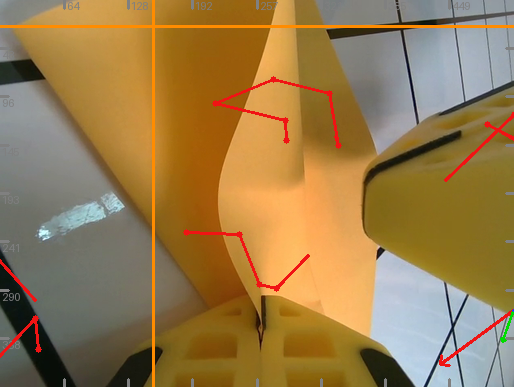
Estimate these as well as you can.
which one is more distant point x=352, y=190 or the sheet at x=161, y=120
point x=352, y=190
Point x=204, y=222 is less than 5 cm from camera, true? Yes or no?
no
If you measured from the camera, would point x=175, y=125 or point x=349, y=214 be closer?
point x=175, y=125
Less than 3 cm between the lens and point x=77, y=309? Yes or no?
no
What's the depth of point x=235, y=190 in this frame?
about 8.2 cm
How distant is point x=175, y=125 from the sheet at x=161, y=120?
about 0.4 cm
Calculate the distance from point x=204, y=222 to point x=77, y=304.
about 3.4 cm
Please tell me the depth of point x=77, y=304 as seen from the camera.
about 6.6 cm
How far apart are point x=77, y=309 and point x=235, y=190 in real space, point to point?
about 4.4 cm
